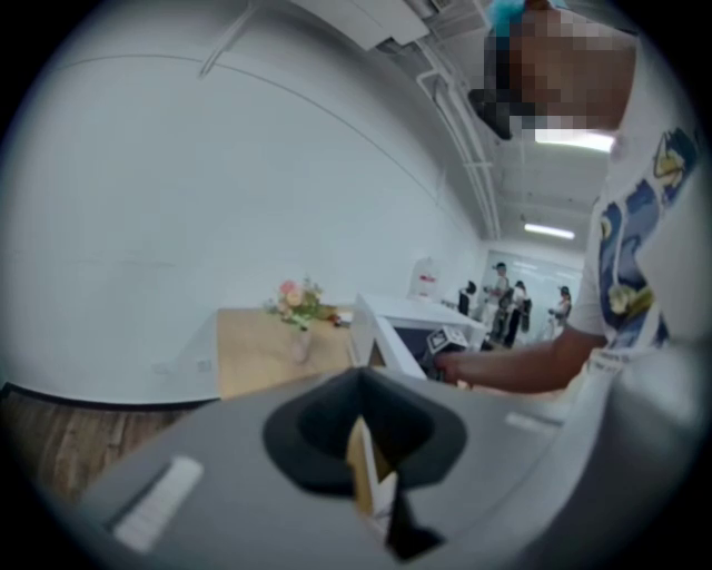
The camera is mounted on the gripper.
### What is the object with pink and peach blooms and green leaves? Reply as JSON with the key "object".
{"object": "vase of flowers"}

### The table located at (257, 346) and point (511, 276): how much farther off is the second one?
284 centimeters

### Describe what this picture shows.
A fisheye view from a gripper shows a person in a patterned white shirt reaching forward in a white-walled room, with flowers on a wooden surface and other people in the background.

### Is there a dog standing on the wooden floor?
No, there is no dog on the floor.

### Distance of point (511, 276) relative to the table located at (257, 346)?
514 centimeters

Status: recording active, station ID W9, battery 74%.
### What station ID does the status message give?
Station W9

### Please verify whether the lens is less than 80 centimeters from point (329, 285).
no

